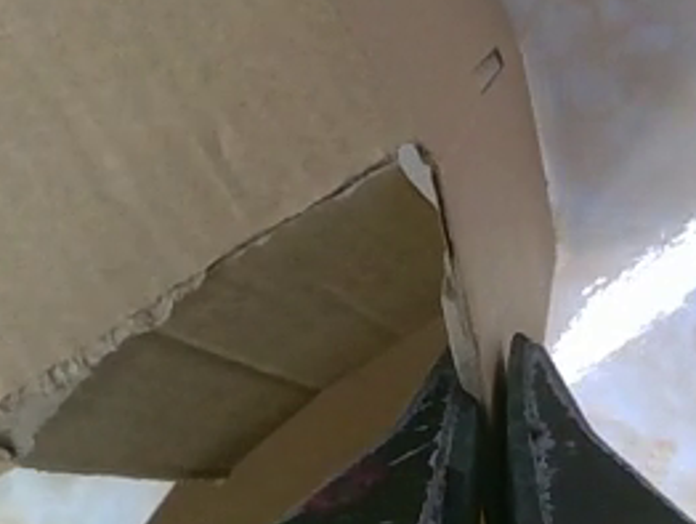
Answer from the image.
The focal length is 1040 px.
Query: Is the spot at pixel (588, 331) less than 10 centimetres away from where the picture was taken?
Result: No.
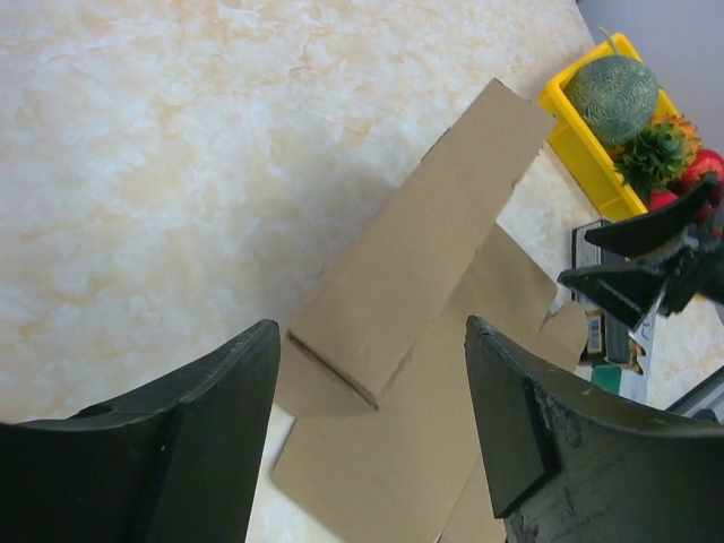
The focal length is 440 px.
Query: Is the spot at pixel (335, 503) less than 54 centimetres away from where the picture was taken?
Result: Yes.
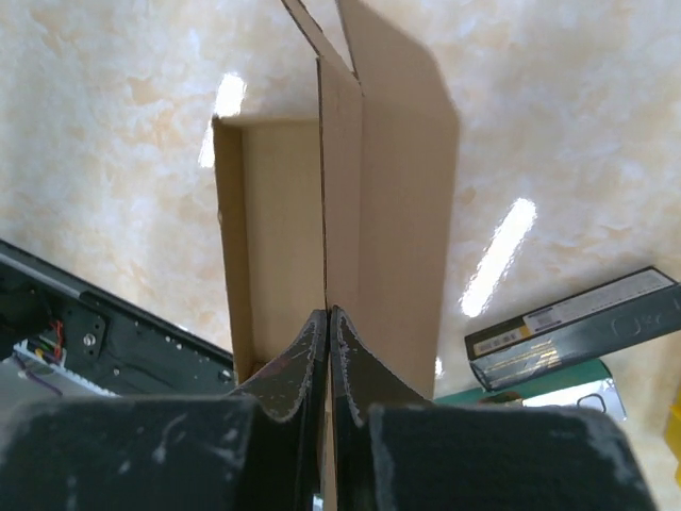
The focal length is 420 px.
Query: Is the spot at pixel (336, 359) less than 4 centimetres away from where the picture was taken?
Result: No.
